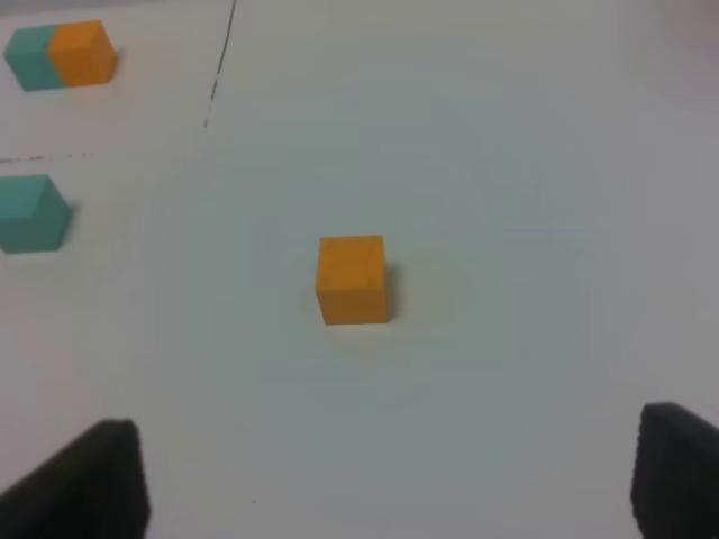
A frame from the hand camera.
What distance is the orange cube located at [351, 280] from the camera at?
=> 404 mm
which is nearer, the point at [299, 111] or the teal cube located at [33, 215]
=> the teal cube located at [33, 215]
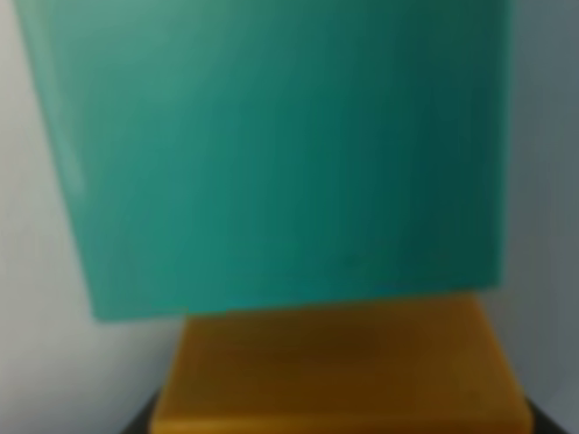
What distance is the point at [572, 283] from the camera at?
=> 118 mm
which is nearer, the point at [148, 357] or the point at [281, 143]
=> the point at [281, 143]
